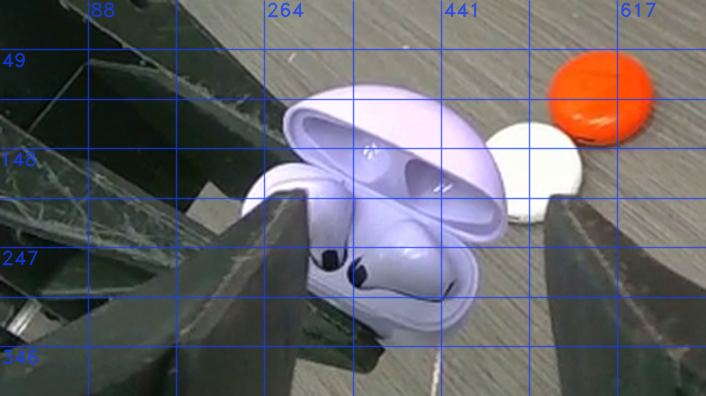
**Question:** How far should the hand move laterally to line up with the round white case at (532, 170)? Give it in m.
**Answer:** right by 0.045 m

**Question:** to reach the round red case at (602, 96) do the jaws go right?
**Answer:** yes

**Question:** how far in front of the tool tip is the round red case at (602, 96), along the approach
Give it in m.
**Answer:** 0.178 m

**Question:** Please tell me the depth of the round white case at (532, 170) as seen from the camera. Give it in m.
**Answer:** 0.388 m

